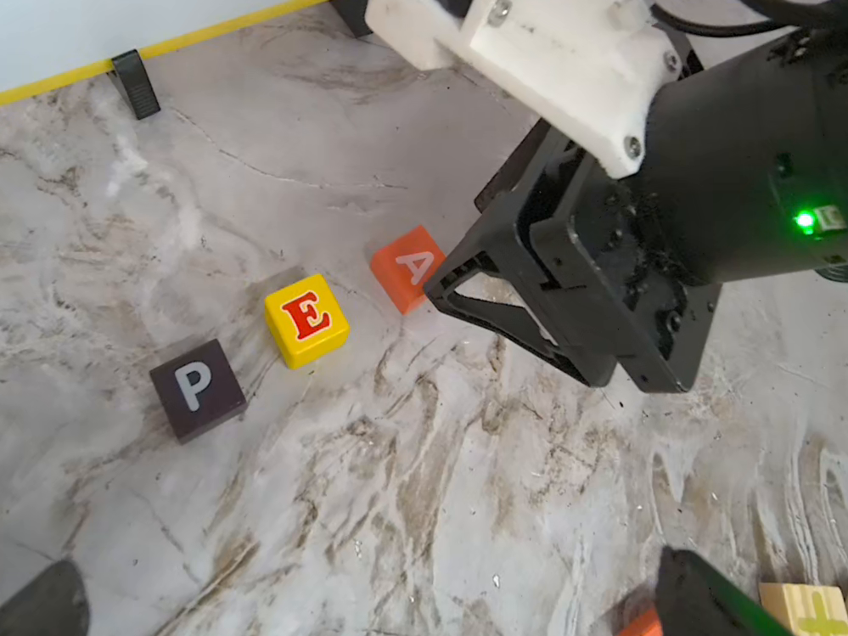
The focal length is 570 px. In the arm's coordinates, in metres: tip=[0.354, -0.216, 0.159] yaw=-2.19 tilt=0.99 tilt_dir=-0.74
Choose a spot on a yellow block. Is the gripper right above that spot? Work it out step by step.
Yellow block: pixel (305, 317)
Going straight down, the gripper lands at: (310, 595)
Gap right in the picture ≈ -0.011 m
Gap up in the picture ≈ 0.099 m
Picture right, in the arm's axes = (cos(yaw), sin(yaw)) = (cos(-2.19), sin(-2.19)) = (-0.580, -0.814)
Picture up, in the arm's axes = (-sin(yaw), cos(yaw)) = (0.814, -0.580)
Move = gap right × picture right + gap up × picture up = -0.011 × (-0.580, -0.814) + 0.099 × (0.814, -0.580) = (0.087, -0.048) m
New position = tip + move = (0.354, -0.216) + (0.087, -0.048) = (0.441, -0.264) m
Distance to move = √(0.087² + (-0.048)²) = 0.099 m
Lined up (within 0.02 m)? 0.099 ≥ 0.02, so no
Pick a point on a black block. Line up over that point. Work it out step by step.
Black block: pixel (197, 384)
Going straight down, the gripper lands at: (310, 595)
Gap right in the picture ≈ -0.052 m
Gap up in the picture ≈ 0.071 m
Picture right, in the arm's axes = (cos(yaw), sin(yaw)) = (cos(-2.19), sin(-2.19)) = (-0.580, -0.814)
Picture up, in the arm's axes = (-sin(yaw), cos(yaw)) = (0.814, -0.580)
Move = gap right × picture right + gap up × picture up = -0.052 × (-0.580, -0.814) + 0.071 × (0.814, -0.580) = (0.088, 0.001) m
New position = tip + move = (0.354, -0.216) + (0.088, 0.001) = (0.442, -0.215) m
Distance to move = √(0.088² + 0.001²) = 0.088 m
Lined up already (within 0.02 m)? 0.088 ≥ 0.02, so no
